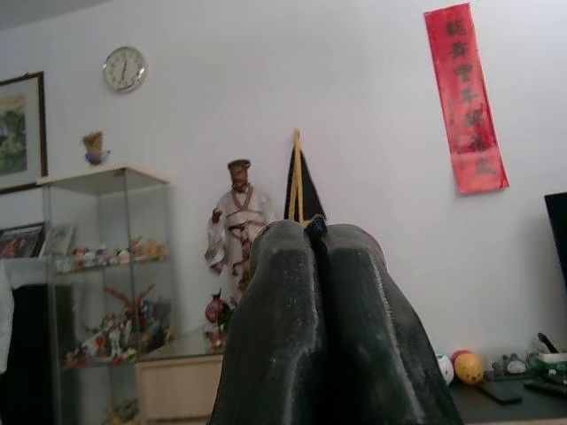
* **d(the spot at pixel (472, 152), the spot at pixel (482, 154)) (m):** 0.04
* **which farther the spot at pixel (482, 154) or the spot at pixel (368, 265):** spot at pixel (482, 154)
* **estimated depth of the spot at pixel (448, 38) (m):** 1.50
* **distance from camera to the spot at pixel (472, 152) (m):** 1.44
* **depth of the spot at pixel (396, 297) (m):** 0.07
